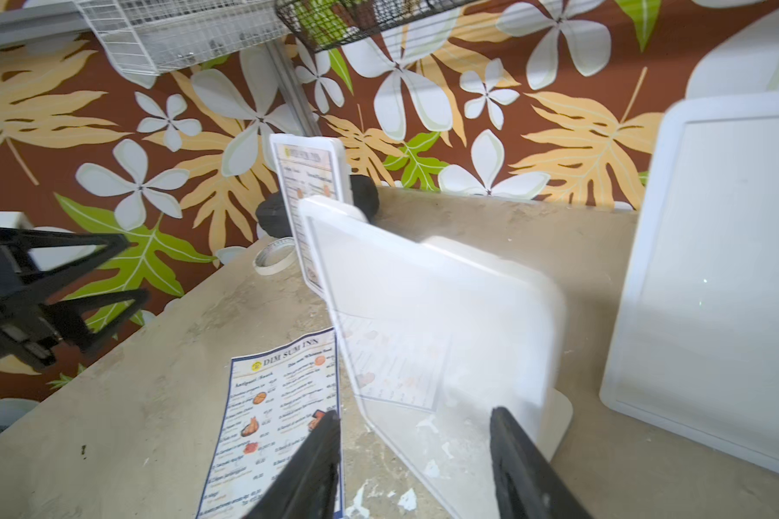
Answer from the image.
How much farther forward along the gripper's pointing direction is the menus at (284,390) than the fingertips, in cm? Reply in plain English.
The axial distance from the jaws to the menus at (284,390) is 18.3 cm.

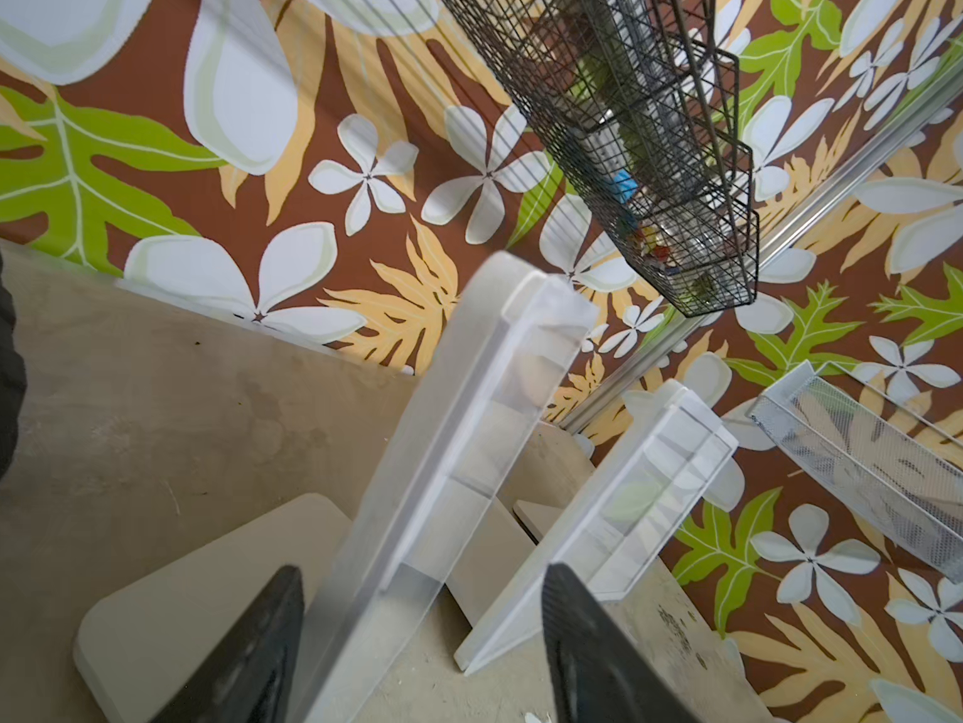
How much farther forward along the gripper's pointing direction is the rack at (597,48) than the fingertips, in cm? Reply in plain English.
The axial distance from the jaws to the rack at (597,48) is 37.7 cm.

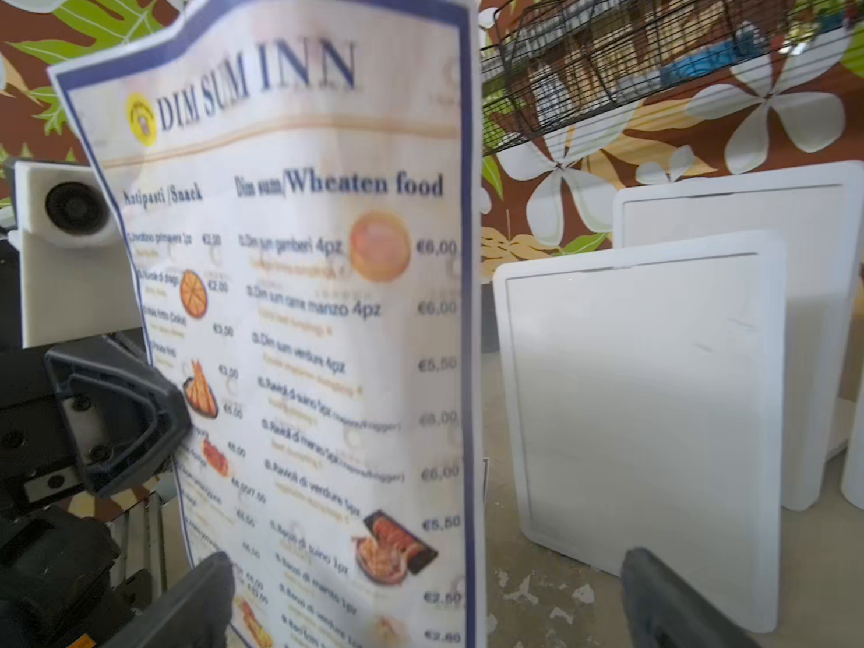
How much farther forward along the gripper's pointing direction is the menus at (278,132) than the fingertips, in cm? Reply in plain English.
The axial distance from the jaws to the menus at (278,132) is 2.0 cm.

